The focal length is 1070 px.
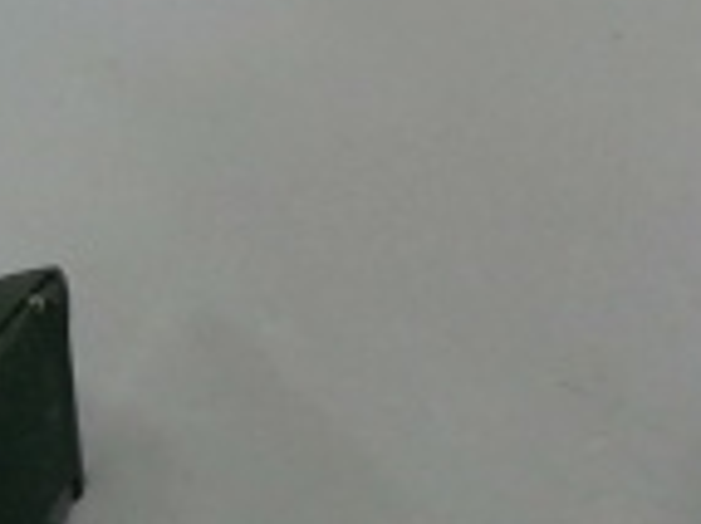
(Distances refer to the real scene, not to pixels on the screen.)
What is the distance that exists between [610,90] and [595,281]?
0.027 metres

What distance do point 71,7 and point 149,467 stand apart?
0.064m

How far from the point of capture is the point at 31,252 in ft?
0.399

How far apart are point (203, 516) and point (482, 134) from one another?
0.183 feet

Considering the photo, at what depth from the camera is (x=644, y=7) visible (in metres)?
0.139

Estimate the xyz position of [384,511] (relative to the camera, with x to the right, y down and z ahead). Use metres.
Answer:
(0.004, 0.025, 0.107)

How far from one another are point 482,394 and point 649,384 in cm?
1.8

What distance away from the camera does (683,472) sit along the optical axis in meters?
0.108

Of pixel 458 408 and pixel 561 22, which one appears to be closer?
pixel 458 408

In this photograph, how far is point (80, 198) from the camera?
12.5cm

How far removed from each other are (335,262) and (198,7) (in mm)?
42

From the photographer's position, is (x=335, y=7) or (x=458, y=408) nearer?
(x=458, y=408)

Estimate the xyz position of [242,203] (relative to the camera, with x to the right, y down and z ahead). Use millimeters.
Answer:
(-12, -7, 124)

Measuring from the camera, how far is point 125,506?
0.352 ft

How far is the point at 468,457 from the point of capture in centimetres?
10.9

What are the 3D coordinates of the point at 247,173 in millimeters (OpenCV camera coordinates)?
(-12, -10, 126)

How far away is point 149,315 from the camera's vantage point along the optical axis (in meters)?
0.118

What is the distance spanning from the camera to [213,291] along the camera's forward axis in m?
0.119

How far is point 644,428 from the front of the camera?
111 millimetres

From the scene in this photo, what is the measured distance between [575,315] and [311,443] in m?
0.032
